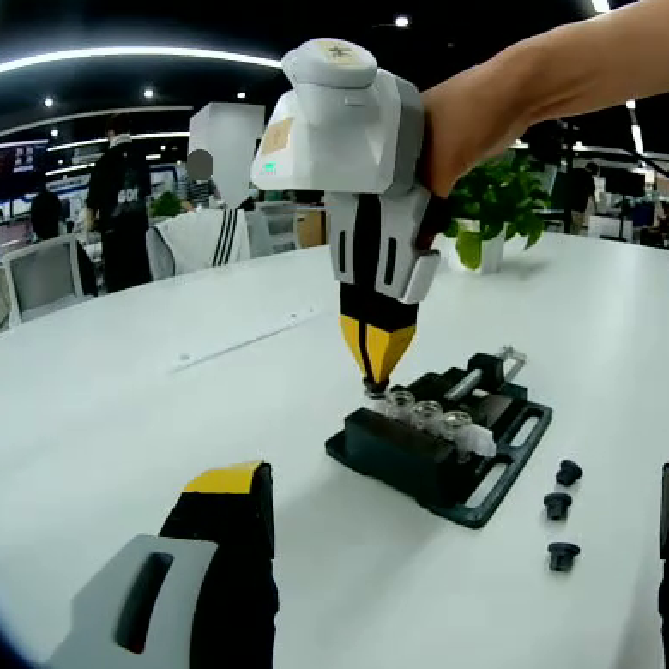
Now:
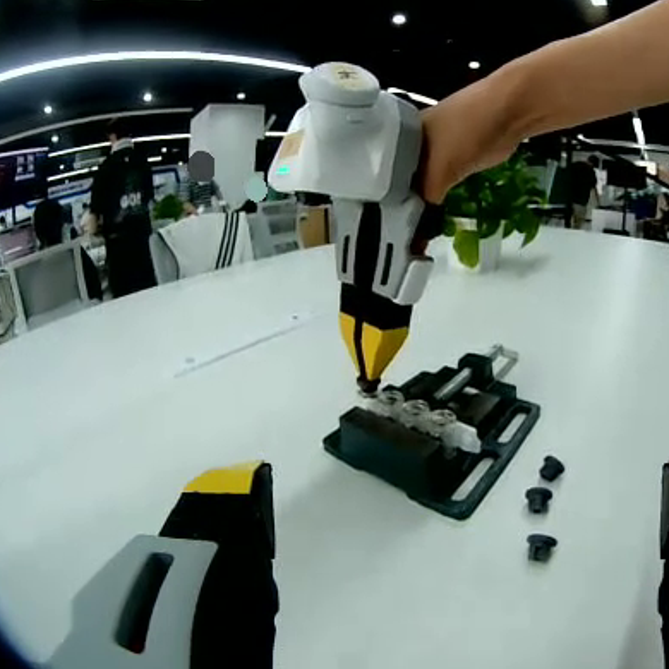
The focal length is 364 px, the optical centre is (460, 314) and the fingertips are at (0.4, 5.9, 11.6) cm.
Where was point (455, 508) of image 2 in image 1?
[469, 515]
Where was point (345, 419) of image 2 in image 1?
[351, 420]
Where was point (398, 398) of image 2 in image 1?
[409, 399]
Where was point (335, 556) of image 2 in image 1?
[340, 566]
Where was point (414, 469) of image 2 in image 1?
[424, 473]
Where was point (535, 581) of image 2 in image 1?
[554, 590]
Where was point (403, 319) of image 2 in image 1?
[410, 319]
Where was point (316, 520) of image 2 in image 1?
[319, 524]
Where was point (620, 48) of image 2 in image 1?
[629, 32]
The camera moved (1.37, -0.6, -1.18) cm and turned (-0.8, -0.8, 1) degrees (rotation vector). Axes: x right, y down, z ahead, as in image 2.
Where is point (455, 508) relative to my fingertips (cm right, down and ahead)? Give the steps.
Match in image 1: (469, 515)
Lens distortion: too large to triangulate
Depth ≈ 21.8 cm
Right of the camera ≈ -0.3 cm
Down from the camera ≈ 13.0 cm
From the fingertips = (right, down, depth) − fingertips = (-0.3, 13.0, 21.8) − (0.4, 5.9, 11.6) = (-0.7, 7.1, 10.2) cm
Is that point where the fingertips would close? no
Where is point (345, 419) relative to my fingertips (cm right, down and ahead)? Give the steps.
Match in image 1: (351, 420)
Lens distortion: too large to triangulate
Depth ≈ 24.8 cm
Right of the camera ≈ -8.3 cm
Down from the camera ≈ 7.7 cm
From the fingertips = (right, down, depth) − fingertips = (-8.3, 7.7, 24.8) − (0.4, 5.9, 11.6) = (-8.7, 1.8, 13.2) cm
Is that point where the fingertips would close? no
